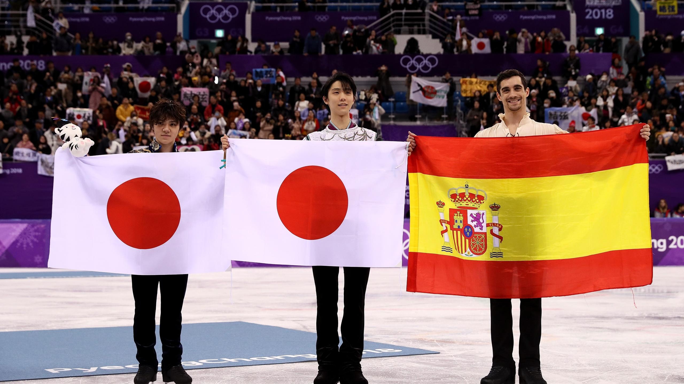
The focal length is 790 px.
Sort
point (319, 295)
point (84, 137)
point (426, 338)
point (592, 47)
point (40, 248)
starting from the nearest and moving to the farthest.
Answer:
1. point (319, 295)
2. point (426, 338)
3. point (40, 248)
4. point (84, 137)
5. point (592, 47)

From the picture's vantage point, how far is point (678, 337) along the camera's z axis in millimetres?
7473

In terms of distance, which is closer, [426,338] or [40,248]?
[426,338]

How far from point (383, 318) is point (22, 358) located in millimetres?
3967

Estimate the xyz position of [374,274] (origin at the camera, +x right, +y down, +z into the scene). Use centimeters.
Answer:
(61, 156, 1495)

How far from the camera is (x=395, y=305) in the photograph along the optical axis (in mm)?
10148

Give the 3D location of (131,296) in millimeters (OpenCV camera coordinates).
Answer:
(-2910, 1452, 10977)

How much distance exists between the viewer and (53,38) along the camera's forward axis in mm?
25484

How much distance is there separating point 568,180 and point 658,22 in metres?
24.5

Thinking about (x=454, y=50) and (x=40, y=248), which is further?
(x=454, y=50)

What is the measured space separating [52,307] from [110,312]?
0.95m

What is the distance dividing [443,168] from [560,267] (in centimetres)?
105

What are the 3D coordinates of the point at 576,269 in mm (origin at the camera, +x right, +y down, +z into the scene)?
(1605, 532, 5414)

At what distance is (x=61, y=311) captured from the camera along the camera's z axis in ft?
30.8

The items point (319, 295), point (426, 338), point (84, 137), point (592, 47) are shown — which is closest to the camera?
point (319, 295)

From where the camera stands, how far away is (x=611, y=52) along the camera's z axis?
24.9 meters

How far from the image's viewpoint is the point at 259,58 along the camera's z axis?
79.4 feet

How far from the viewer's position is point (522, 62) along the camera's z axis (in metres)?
24.3

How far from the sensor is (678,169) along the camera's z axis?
19.3 metres

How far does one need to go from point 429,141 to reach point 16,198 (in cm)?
1584

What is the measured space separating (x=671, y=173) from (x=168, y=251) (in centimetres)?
1659

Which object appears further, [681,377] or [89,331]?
[89,331]

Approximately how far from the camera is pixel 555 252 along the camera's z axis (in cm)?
541
